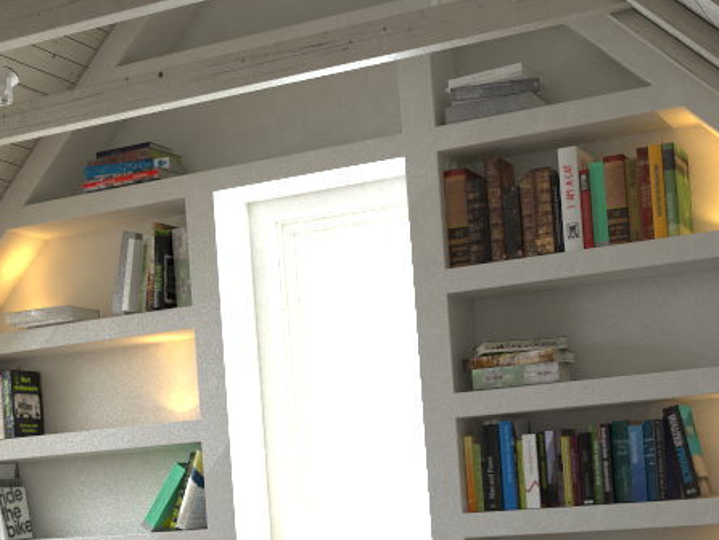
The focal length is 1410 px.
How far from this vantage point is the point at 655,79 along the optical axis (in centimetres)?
364

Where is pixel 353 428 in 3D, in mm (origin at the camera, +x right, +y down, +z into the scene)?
(-20, 480, 4274)

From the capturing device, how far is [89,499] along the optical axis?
4461mm

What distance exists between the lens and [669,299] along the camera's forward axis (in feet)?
12.3

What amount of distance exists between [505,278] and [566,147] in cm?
44

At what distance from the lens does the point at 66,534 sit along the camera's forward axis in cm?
448

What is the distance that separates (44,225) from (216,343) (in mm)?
745

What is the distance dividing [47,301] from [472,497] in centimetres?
165

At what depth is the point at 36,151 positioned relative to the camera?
14.5 feet

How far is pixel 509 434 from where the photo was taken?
3722mm

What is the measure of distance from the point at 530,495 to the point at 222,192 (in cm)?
127

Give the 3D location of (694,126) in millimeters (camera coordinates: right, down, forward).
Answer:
(869, -366, 3786)

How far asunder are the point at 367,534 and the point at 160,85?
4.84 ft

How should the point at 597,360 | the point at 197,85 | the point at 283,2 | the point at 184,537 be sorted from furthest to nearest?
the point at 283,2 → the point at 184,537 → the point at 597,360 → the point at 197,85

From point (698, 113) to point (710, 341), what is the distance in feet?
1.91

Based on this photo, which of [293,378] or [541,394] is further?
[293,378]

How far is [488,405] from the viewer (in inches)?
146

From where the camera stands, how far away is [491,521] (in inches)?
145

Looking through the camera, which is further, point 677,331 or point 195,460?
point 195,460

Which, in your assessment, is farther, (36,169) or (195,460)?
(36,169)

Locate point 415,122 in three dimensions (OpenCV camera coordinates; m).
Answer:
(0.15, -0.39, 3.90)

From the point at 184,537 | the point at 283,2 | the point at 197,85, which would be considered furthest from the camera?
the point at 283,2

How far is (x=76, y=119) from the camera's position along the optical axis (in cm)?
372
